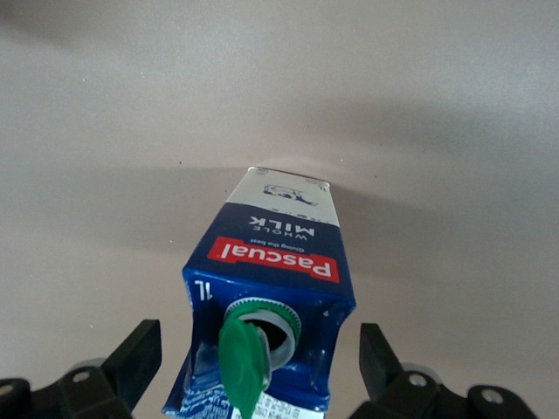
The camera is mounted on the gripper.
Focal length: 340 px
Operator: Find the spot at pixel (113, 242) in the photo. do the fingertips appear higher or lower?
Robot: lower
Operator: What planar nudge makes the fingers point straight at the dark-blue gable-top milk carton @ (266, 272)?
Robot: right: 0.4 cm, up: 4.2 cm
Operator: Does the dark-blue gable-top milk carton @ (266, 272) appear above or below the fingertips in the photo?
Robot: above
